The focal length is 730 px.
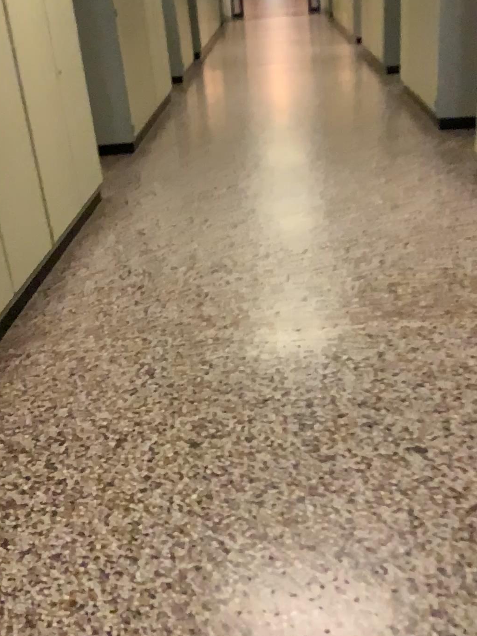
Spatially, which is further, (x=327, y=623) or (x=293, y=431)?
(x=293, y=431)

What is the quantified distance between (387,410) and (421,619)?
0.86 metres

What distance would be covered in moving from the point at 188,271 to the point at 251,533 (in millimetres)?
1954

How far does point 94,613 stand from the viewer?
189 cm

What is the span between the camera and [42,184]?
377cm

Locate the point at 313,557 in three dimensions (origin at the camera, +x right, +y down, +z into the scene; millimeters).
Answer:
(202, 635, 1983)

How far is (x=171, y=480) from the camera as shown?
2311 mm

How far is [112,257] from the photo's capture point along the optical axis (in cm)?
410

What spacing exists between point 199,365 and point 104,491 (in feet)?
2.48

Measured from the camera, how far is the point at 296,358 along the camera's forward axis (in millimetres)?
2908

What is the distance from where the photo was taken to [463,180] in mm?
4717

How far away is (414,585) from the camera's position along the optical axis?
73.6 inches

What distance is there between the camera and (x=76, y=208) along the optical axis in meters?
4.47

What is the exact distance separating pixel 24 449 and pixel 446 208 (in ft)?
9.41

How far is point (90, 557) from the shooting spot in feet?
6.76

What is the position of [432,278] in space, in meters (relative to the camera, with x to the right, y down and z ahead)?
(0.93, -0.19, 3.46)

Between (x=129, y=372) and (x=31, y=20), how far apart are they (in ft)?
6.59

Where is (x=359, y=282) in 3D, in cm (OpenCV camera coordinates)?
(58, -17, 350)

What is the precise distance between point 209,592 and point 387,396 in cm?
102
